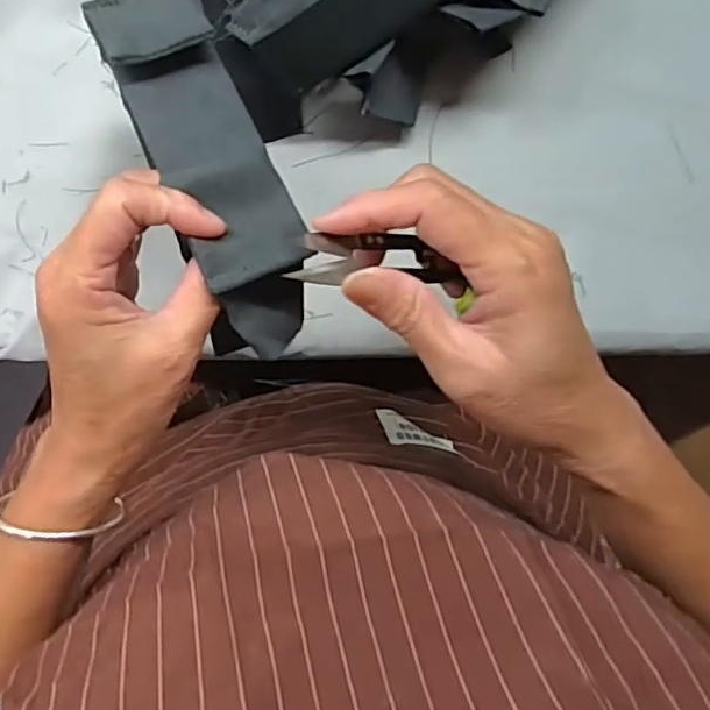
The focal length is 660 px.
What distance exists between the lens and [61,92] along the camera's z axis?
0.370 m

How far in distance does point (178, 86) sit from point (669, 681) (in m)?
0.272

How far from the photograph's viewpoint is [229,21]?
358 mm

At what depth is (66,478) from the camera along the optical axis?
0.257 m

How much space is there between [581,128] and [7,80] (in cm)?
36.9

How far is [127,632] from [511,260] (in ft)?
0.575

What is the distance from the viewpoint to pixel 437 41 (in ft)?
1.275

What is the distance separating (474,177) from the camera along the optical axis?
16.78 inches

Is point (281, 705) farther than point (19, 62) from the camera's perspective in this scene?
No

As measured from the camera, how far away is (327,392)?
0.437 meters

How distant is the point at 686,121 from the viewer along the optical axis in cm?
43.6

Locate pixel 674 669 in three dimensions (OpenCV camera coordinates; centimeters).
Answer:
(9.6, 9.4, 23.8)

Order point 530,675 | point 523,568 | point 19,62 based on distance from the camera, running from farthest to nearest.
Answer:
point 19,62 → point 523,568 → point 530,675

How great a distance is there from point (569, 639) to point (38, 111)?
0.377 metres

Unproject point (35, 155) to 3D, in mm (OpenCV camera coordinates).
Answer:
(-199, -124, 374)

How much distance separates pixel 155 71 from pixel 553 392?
7.99 inches

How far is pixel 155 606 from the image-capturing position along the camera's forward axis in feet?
0.745

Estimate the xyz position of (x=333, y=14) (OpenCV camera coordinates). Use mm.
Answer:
(-12, -187, 337)

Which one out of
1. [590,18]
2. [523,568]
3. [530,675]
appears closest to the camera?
[530,675]

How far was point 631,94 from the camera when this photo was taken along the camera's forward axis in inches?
17.07

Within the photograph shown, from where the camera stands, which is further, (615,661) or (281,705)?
(615,661)

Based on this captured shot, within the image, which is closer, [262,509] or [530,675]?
[530,675]
